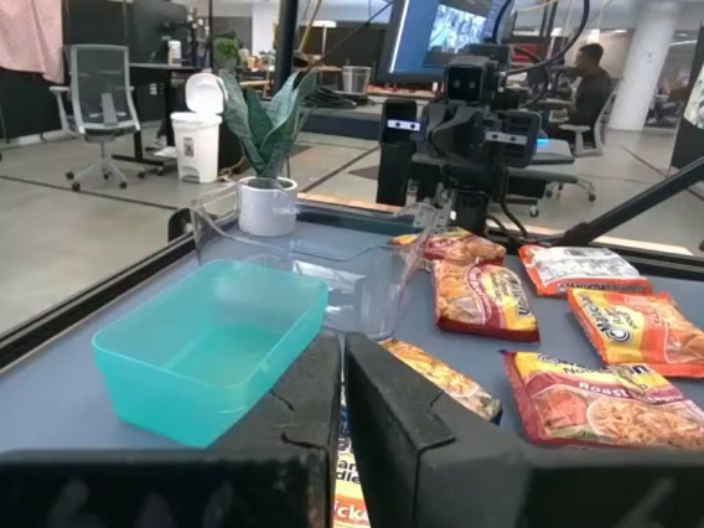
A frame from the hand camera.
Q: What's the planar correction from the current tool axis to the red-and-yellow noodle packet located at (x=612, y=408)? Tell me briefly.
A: Just 21.6 centimetres to the right and 15.6 centimetres down.
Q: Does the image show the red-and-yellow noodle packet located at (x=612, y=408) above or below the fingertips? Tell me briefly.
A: In the image, the red-and-yellow noodle packet located at (x=612, y=408) is below the fingertips.
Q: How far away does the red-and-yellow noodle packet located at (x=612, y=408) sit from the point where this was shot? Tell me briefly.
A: Around 34.0 centimetres.
